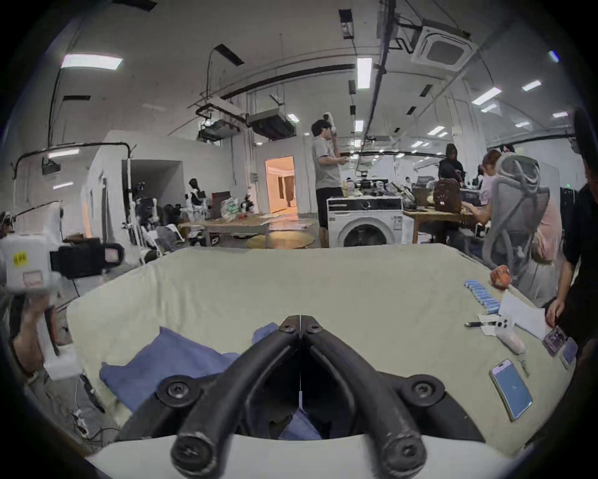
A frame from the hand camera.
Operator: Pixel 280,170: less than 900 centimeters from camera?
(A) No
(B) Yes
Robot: B
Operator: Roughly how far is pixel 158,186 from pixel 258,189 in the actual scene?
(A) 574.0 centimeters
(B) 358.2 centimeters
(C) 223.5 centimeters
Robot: B
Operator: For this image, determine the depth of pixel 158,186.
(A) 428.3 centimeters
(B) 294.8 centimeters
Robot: A
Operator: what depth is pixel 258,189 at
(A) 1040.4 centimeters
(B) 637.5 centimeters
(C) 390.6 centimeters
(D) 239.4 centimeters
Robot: B
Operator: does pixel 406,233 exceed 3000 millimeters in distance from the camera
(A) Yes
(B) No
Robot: B
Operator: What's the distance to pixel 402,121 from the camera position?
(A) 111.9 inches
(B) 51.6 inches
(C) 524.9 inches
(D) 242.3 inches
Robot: D
